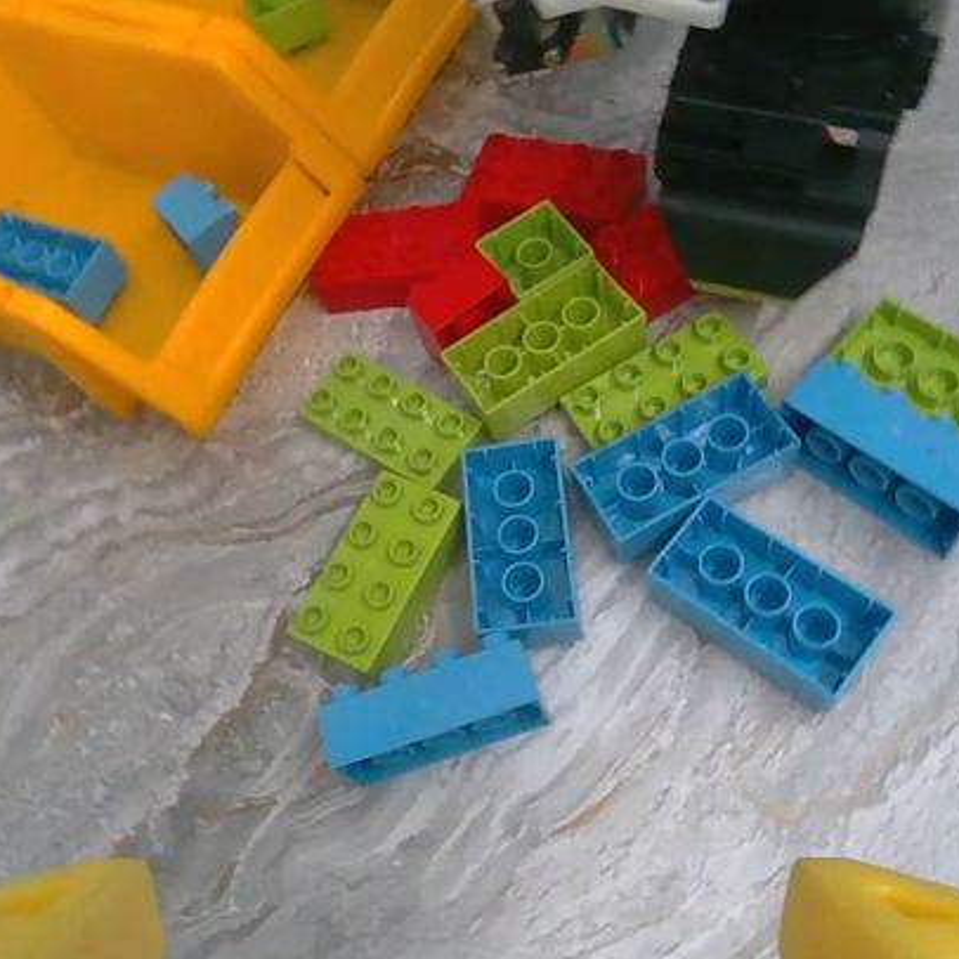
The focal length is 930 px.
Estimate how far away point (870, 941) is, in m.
0.07
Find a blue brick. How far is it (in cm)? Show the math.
Position in the image: (431, 709)
Endpoints: (323, 747), (533, 674)
Apparent span = sqrt((533 - 323)**2 + (747 - 674)**2) = 222 px
Physical span ~ 6.4 cm
Depth = focal length * physical span / apparent span = 930 * 6.4 / 222 = 26.8 cm
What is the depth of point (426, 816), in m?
0.28
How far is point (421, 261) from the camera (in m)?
0.34
